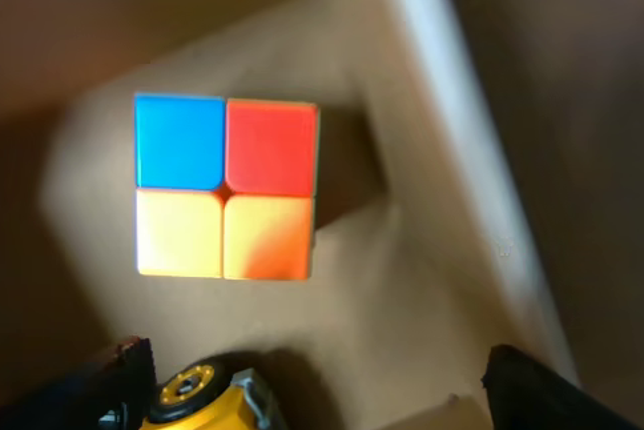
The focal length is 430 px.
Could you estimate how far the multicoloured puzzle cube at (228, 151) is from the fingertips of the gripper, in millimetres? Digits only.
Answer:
57
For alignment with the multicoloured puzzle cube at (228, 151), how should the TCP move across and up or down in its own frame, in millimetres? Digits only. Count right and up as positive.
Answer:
[-22, 41]
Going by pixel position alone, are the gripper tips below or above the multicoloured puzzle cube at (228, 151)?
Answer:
below
